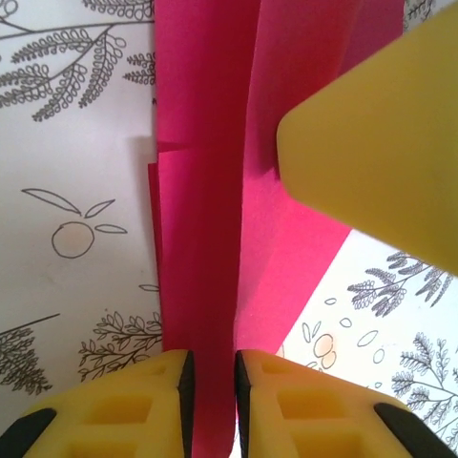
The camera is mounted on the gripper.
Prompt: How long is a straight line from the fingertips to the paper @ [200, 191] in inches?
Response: The distance from the fingertips to the paper @ [200, 191] is 1.7 inches.

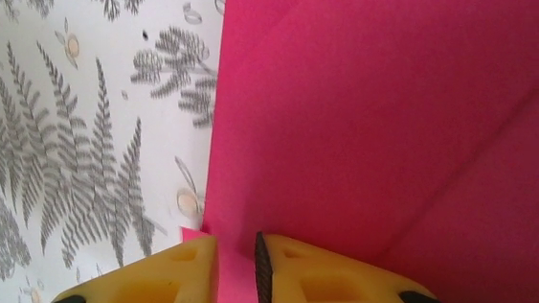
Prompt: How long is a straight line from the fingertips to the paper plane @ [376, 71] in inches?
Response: The distance from the fingertips to the paper plane @ [376, 71] is 2.1 inches.

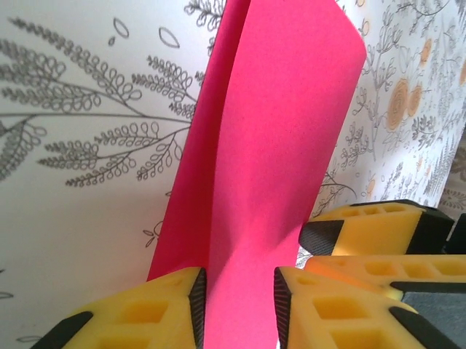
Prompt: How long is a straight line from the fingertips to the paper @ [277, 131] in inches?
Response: The distance from the fingertips to the paper @ [277, 131] is 2.4 inches.

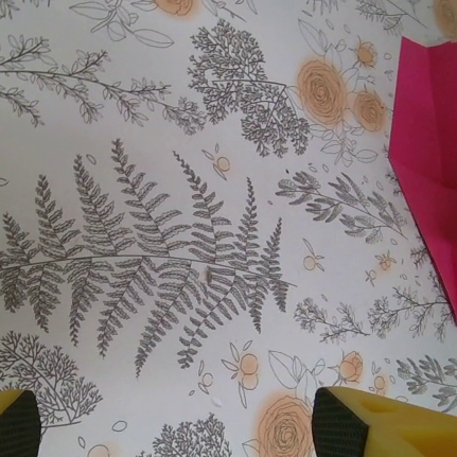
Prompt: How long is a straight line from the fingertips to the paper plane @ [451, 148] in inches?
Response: The distance from the fingertips to the paper plane @ [451, 148] is 11.7 inches.

